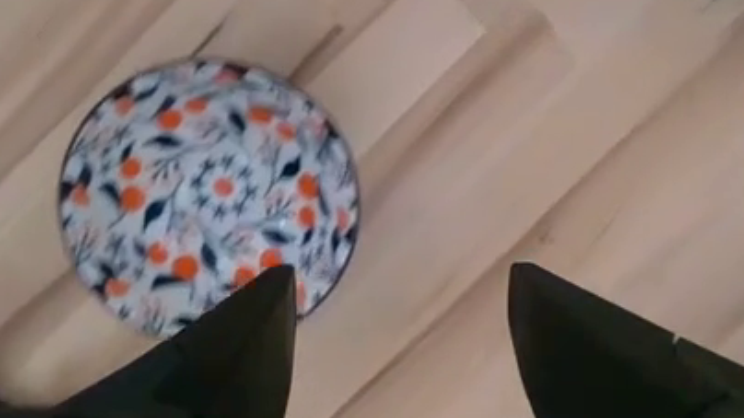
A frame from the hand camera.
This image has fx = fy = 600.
Question: what's the forward distance to the white floral mini bowl seen at (210, 194) from the fingertips along the gripper's axis
Give it in centimeters.
Answer: 17 centimetres

Question: Operator check: the white floral mini bowl seen at (210, 194) left or right of TCP?
Answer: left

